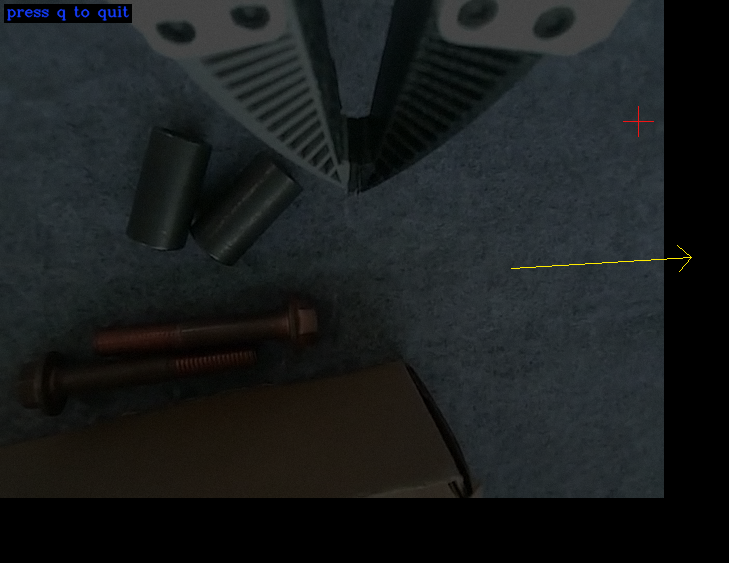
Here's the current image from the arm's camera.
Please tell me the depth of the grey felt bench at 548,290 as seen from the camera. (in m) 0.171 meters.
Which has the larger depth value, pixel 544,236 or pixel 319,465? Pixel 544,236.
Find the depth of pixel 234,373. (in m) 0.166 meters.
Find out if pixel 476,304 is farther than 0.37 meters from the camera Nope.
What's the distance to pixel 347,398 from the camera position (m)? 0.149 meters.
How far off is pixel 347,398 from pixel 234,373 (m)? 0.044 meters.
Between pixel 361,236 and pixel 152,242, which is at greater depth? Pixel 361,236.
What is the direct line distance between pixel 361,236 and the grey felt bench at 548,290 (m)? 0.072 meters.
